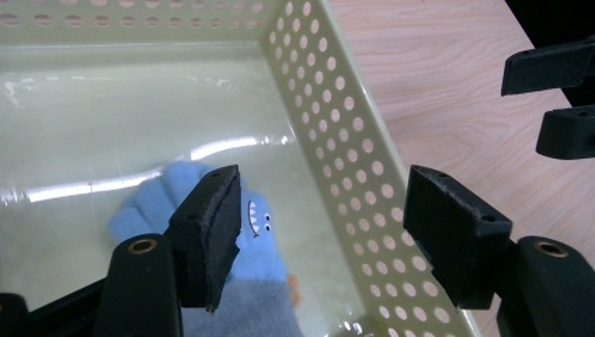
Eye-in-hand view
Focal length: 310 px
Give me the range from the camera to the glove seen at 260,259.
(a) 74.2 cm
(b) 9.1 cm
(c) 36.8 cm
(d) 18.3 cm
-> d
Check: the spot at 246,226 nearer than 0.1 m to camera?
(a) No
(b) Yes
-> a
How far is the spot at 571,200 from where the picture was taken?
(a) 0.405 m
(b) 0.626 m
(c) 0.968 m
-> a
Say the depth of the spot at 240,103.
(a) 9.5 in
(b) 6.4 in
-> a
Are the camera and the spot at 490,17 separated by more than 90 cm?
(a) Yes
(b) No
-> b
